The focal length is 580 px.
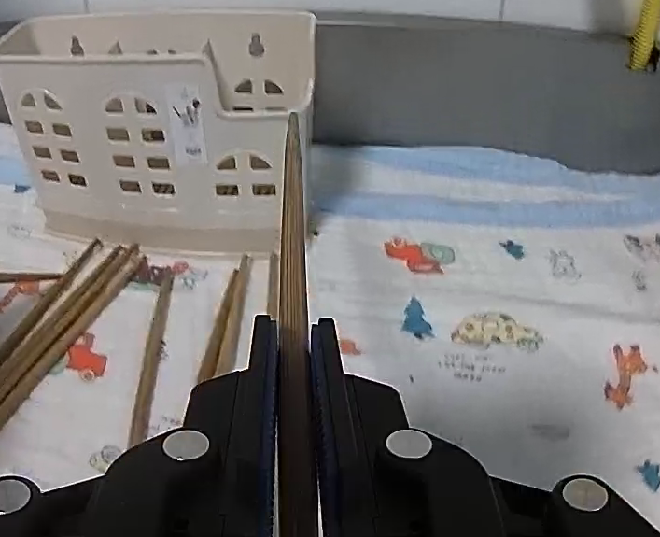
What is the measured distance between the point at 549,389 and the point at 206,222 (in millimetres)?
228

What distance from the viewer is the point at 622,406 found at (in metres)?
0.29

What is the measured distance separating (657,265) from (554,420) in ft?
0.53

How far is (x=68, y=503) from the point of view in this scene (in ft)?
0.22

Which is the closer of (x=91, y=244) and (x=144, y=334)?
(x=144, y=334)

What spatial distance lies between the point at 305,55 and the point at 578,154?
26.2cm

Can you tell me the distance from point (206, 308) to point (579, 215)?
0.914 feet

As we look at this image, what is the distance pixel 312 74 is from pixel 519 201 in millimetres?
198

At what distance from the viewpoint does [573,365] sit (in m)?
0.31

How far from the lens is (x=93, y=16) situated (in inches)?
12.47

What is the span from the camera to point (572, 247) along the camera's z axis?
1.252 ft

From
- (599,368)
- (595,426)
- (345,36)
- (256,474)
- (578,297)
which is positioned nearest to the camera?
(256,474)

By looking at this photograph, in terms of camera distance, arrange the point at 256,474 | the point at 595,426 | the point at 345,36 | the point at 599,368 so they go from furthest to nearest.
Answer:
1. the point at 345,36
2. the point at 599,368
3. the point at 595,426
4. the point at 256,474

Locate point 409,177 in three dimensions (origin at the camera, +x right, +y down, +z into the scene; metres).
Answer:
(0.061, -0.069, 0.435)

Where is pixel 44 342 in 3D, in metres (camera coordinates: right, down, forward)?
(-0.165, 0.047, 0.305)

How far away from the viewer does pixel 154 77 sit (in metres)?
0.28

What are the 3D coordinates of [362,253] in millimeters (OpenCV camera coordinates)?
(21, -10, 378)

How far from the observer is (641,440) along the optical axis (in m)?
0.27

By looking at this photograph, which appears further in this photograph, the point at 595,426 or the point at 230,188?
the point at 230,188

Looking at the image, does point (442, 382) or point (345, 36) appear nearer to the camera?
point (442, 382)

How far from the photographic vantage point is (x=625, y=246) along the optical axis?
38.4 centimetres

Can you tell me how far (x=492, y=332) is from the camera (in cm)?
32.8

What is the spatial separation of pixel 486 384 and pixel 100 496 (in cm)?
26.8
